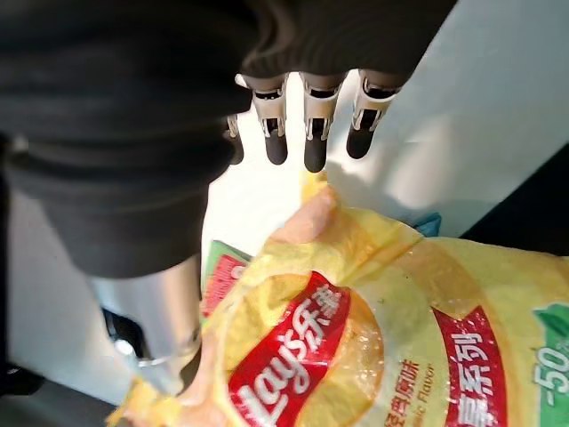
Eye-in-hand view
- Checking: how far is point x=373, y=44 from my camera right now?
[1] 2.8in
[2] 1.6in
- [1]
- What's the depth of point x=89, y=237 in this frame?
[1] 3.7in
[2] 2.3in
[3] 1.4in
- [2]
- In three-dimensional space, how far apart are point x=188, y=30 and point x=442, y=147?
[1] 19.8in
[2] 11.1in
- [2]
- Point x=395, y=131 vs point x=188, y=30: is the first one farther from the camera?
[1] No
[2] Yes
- [2]
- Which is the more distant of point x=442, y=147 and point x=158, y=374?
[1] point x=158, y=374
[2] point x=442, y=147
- [2]
